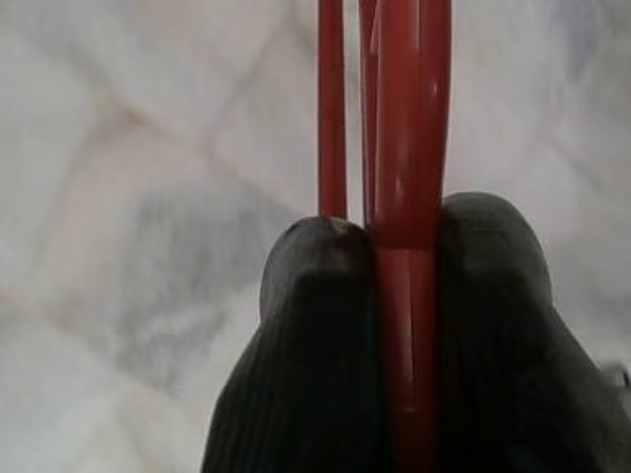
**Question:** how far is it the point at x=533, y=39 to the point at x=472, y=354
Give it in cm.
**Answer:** Estimated: 60.9 centimeters.

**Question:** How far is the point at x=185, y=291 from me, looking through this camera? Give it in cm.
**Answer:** 70.1 centimeters.

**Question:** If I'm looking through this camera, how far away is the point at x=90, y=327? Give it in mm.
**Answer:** The camera is 724 millimeters from the point at x=90, y=327.

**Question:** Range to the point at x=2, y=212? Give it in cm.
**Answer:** Approximately 72.8 centimeters.

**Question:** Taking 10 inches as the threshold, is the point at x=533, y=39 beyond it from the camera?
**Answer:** Yes.

